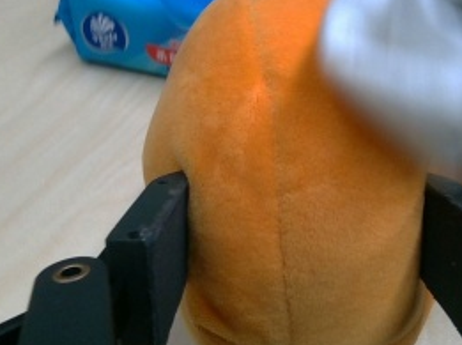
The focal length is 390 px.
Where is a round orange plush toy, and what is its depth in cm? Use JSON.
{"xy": [307, 299], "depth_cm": 8.0}
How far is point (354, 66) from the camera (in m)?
0.065
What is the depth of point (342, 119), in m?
0.077
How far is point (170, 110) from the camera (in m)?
0.093
